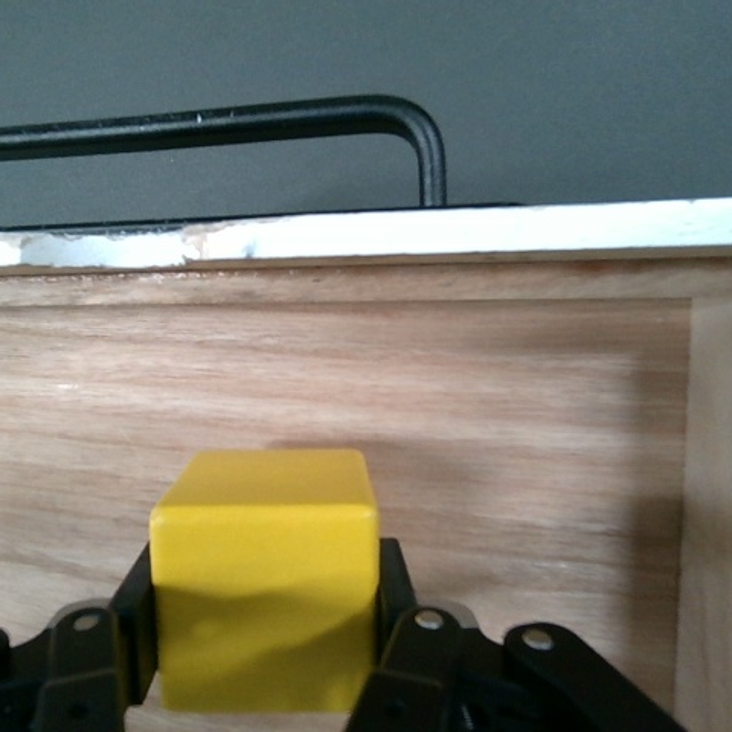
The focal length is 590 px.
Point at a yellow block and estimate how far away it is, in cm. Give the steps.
Position in the image: (263, 534)
Endpoints: (153, 581), (377, 579)
Apparent span = √((377 − 153)² + (581 − 579)²) = 224 px
True span ≈ 4.9 cm
Distance = focal length × true span / apparent span = 590 × 4.9 / 224 = 12.9 cm
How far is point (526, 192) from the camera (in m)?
0.280
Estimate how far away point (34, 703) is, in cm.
10.2
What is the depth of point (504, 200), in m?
0.283
